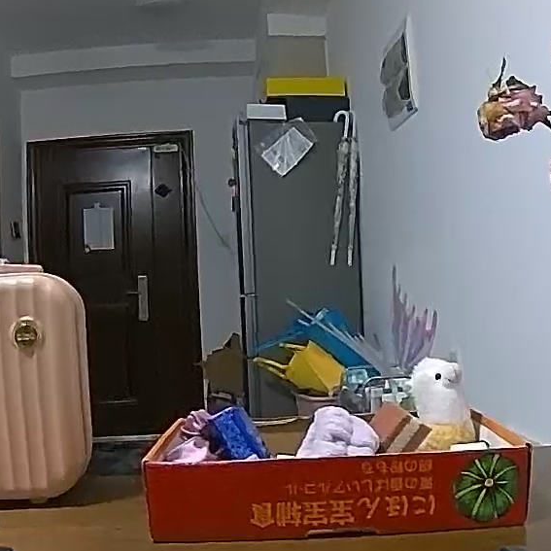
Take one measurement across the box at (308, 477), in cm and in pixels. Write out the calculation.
Actual span ≈ 32.5 cm
Endpoints: (144, 483), (529, 471)
Span in pixels = √((529 - 144)² + (483 - 471)²) = 385 px
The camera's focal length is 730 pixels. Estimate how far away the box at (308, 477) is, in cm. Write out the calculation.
Depth = focal length · actual span / span in pixels = 730 · 32.5 / 385 = 61.6 cm
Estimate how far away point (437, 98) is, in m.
2.120
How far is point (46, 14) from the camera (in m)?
3.881
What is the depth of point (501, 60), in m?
1.626
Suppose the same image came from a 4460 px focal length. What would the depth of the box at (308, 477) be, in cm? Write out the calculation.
Depth = focal length · actual span / span in pixels = 4460 · 32.5 / 385 = 376.5 cm
